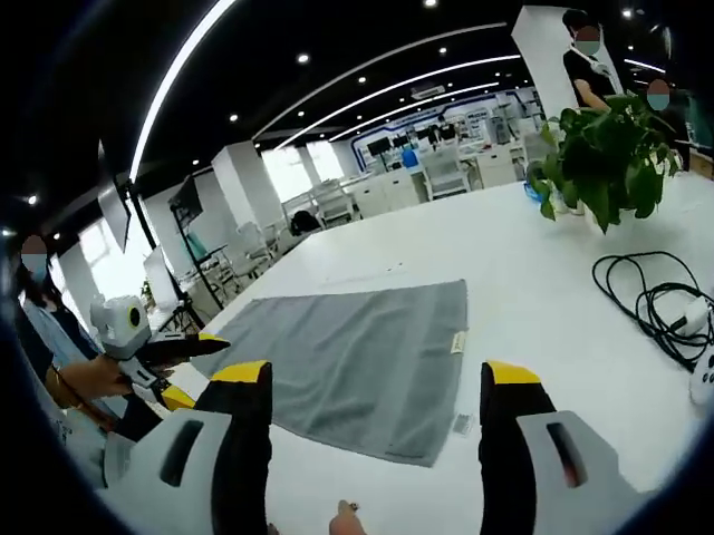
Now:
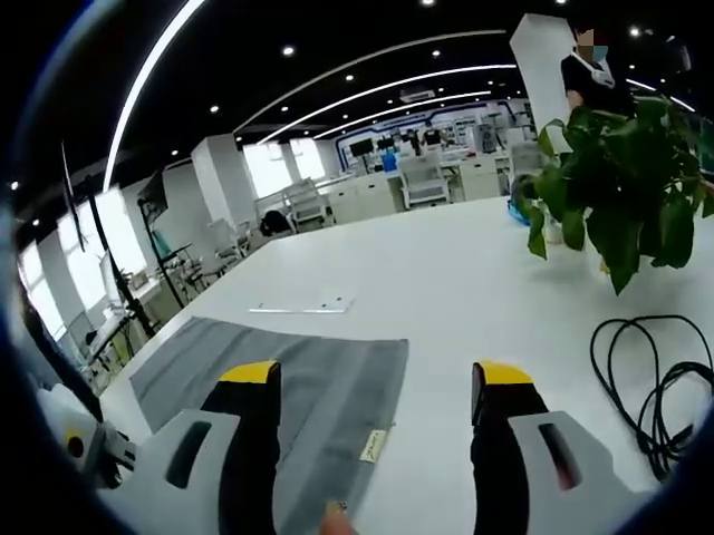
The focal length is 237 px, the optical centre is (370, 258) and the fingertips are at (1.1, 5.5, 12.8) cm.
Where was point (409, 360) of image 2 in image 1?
[469, 292]
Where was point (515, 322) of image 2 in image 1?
[537, 263]
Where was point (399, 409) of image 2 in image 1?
[470, 320]
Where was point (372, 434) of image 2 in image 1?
[455, 335]
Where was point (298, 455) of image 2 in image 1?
[401, 363]
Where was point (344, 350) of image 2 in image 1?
[417, 292]
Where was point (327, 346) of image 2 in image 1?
[401, 293]
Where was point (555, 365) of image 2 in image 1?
[569, 285]
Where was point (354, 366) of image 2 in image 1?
[429, 300]
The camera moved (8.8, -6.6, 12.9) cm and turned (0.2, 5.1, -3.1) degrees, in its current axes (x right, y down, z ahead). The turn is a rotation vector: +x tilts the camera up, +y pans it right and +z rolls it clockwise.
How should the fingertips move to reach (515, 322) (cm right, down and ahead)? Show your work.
In image 1: (537, 263)
Lens distortion: too large to triangulate
Estimated depth ≈ 28.1 cm
Right of the camera ≈ 20.7 cm
Down from the camera ≈ 9.1 cm
From the fingertips = (right, down, depth) - fingertips = (20.7, 9.1, 28.1) - (1.1, 5.5, 12.8) = (19.6, 3.6, 15.3) cm
Would closing now pinch that exact spot? no
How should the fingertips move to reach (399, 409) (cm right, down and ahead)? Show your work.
In image 1: (470, 320)
Lens distortion: too large to triangulate
Estimated depth ≈ 22.5 cm
Right of the camera ≈ 3.3 cm
Down from the camera ≈ 17.0 cm
From the fingertips = (right, down, depth) - fingertips = (3.3, 17.0, 22.5) - (1.1, 5.5, 12.8) = (2.2, 11.5, 9.7) cm
Would closing now pinch that exact spot? no
